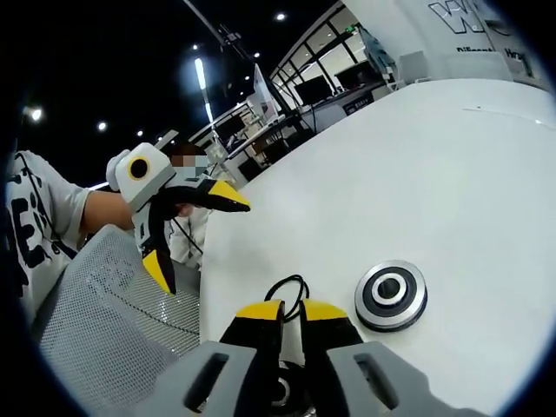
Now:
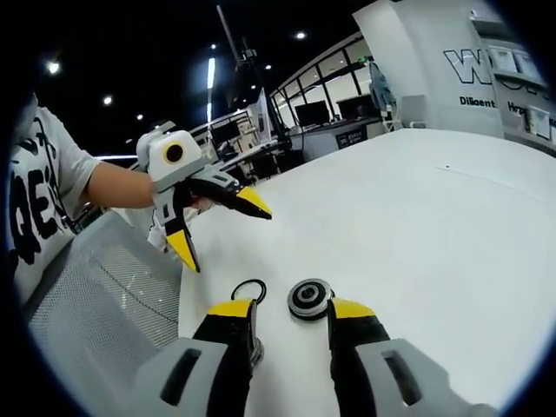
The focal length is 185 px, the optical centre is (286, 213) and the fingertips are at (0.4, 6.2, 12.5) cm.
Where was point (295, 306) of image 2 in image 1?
[368, 311]
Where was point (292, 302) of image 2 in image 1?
[363, 306]
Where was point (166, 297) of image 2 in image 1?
[185, 310]
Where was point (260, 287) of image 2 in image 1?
[299, 284]
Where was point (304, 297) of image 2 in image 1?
[384, 297]
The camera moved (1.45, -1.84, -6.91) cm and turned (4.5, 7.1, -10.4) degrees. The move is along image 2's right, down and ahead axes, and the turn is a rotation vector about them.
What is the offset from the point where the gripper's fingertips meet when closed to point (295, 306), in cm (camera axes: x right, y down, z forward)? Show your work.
In image 1: (368, 311)
Lens distortion: too large to triangulate
Estimated depth ≈ 15.2 cm
Right of the camera ≈ 0.9 cm
Down from the camera ≈ 8.3 cm
Offset = (right, down, depth) - fingertips = (0.9, 8.3, 15.2) - (0.4, 6.2, 12.5) = (0.5, 2.1, 2.7) cm
If I closed now, would that point be between the fingertips? no
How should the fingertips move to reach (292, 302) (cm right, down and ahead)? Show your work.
In image 1: (363, 306)
Lens distortion: noticeable, but triangulation still works here
Without the rotation = (363, 306) rotated by (-4.5, -7.1, 10.4) degrees = (321, 332)
Disparity in y = 332 - 302 = 30 px
Pixels from centre = 332 - 213 = 119 px
Depth = (focal length × move down - pixels from centre × move ahead) / disparity = (185 × (-1.84) - 119 × (-6.91)) / 30 = (-340.4 - (-822.29)) / 30 = 481.89 / 30 = 16.1 cm
Right of the camera ≈ 0.6 cm
Down from the camera ≈ 8.4 cm
Offset = (right, down, depth) - fingertips = (0.6, 8.4, 16.1) - (0.4, 6.2, 12.5) = (0.2, 2.2, 3.6) cm
If I closed now, would that point be between the fingertips? no
